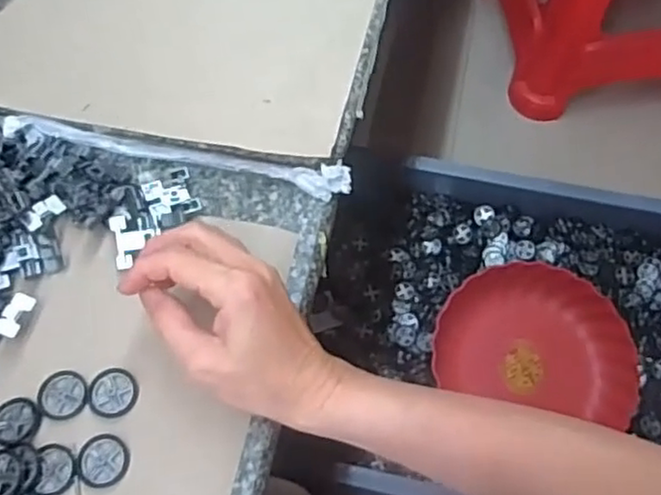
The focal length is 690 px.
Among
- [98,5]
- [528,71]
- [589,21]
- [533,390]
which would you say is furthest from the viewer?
[528,71]

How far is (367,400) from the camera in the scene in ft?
1.169

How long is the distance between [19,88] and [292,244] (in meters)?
0.223

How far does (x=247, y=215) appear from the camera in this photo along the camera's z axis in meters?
0.447

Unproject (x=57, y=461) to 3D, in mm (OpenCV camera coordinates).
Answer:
(-150, 118, 380)

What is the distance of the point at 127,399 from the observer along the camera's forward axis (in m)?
0.395

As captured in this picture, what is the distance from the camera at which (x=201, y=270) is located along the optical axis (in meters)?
0.352

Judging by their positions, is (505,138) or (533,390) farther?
(505,138)

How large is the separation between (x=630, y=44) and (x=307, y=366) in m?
1.116

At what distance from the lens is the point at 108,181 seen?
443 millimetres

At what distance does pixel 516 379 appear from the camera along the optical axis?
0.856 meters

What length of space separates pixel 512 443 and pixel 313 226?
183 mm

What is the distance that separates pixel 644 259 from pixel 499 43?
67.0 centimetres

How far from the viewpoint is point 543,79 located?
4.088 ft

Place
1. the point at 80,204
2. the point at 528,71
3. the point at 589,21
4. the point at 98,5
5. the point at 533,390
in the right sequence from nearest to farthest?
1. the point at 80,204
2. the point at 98,5
3. the point at 533,390
4. the point at 589,21
5. the point at 528,71

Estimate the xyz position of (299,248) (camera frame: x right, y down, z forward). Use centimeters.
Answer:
(-2.0, 0.1, 43.6)

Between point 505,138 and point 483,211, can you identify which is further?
point 505,138

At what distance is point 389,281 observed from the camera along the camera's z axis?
86.3 centimetres

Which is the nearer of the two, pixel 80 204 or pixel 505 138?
pixel 80 204

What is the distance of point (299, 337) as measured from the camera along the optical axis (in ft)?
1.203

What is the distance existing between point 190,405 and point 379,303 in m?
0.479

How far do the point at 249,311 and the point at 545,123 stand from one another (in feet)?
3.564

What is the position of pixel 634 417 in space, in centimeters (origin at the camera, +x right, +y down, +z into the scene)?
(35.1, 19.6, 79.2)
